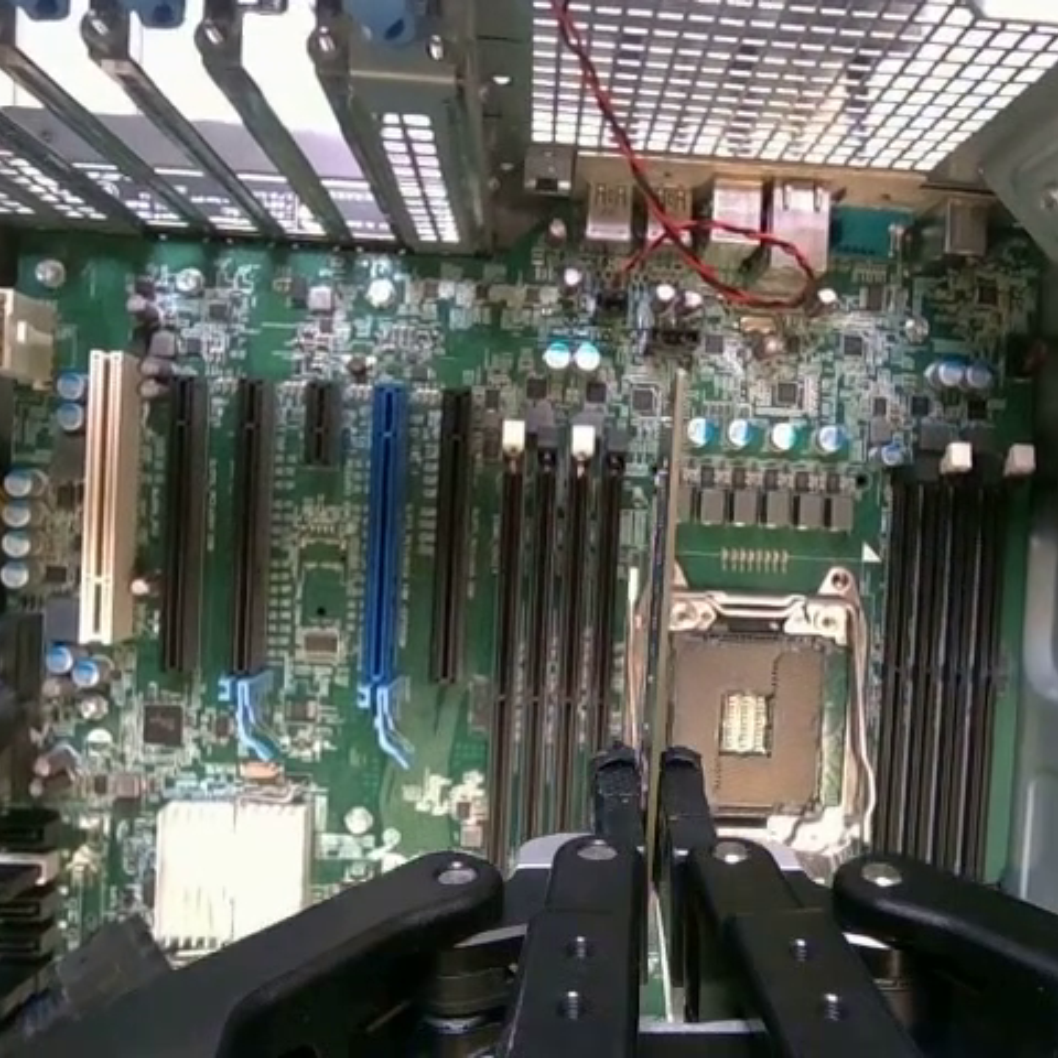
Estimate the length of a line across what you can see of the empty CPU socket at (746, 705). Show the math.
Real size ≈ 5.6 cm
Opposite edges: (743, 814), (749, 638)
Apparent size = √((749 − 743)² + (814 − 638)²) = 176 px
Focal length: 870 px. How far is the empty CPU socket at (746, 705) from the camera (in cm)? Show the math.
Distance from the camera = focal length × real size ÷ apparent size = 870 × 5.6 ÷ 176 = 27.7 cm
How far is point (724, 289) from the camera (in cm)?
26.7
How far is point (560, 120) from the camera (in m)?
0.219
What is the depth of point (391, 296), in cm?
26.6
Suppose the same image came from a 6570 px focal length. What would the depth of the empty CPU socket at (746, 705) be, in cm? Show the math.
Distance from the camera = focal length × real size ÷ apparent size = 6570 × 5.6 ÷ 176 = 209.0 cm
